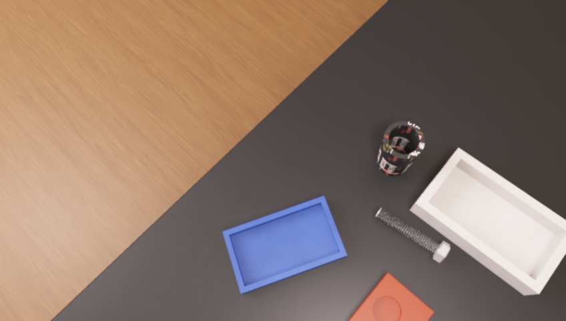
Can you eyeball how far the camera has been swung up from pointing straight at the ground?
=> approximately 20°
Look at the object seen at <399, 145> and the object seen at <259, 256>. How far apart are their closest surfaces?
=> approximately 70 mm
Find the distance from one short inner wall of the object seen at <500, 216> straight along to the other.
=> approximately 117 mm
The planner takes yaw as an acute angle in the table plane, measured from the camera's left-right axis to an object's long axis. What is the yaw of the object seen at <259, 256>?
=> approximately 19°
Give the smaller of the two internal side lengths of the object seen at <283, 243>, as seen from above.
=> approximately 55 mm
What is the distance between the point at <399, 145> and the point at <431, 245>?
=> approximately 108 mm
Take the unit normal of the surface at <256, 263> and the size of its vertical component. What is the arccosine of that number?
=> approximately 0°
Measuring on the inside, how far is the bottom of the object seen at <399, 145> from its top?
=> approximately 60 mm
